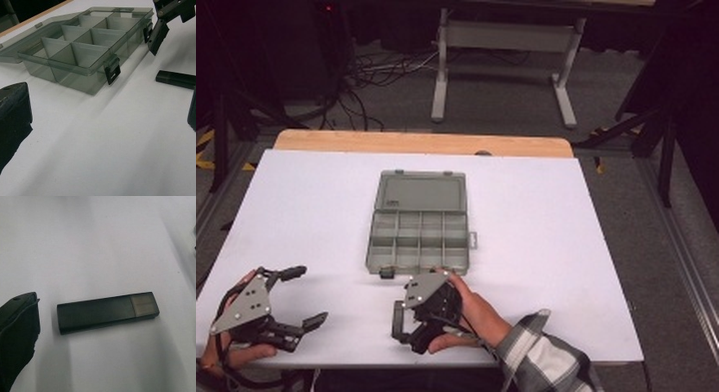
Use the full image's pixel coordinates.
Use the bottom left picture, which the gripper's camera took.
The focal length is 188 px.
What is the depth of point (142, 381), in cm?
10.3
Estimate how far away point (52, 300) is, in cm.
12.4
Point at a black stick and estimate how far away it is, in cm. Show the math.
Position in the image: (108, 311)
Edges: (58, 319), (157, 303)
Size in the image = sqrt((157 - 58)^2 + (319 - 303)^2) = 100 px
Physical size: about 6.1 cm
Depth = focal length * physical size / size in the image = 188 * 6.1 / 100 = 11.5 cm
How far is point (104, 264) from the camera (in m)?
0.139
